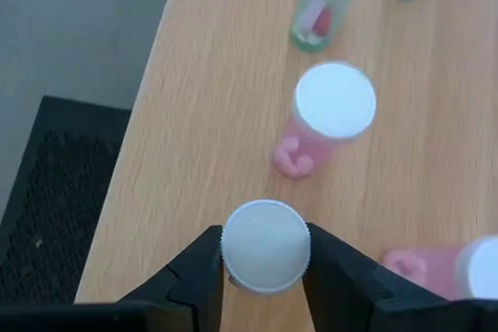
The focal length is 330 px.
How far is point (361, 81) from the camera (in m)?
0.106
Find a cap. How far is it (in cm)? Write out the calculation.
Location: (265, 232)
Edges: (266, 200), (266, 294)
Size in the image = 294 - 200 = 94 px
Real size ≈ 2.6 cm
Distance from the camera = focal length * real size / size in the image = 330 * 2.6 / 94 = 9.1 cm
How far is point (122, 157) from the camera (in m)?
0.160
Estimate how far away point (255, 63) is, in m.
0.173
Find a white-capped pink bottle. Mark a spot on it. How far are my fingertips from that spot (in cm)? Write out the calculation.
Where the fingertips would meet: pixel (259, 240), depth ≈ 11.0 cm
White-capped pink bottle: pixel (334, 94), depth ≈ 10.4 cm
Ahead = object depth - fingertip depth = 10.4 - 11.0 = -0.6 cm
Right of the fingertips ≈ 2.3 cm
Down from the fingertips ≈ -4.8 cm
Straight-line distance = sqrt(ahead^2 + right^2 + down^2) = sqrt((-0.6)^2 + 2.3^2 + (-4.8)^2) = 5.4 cm
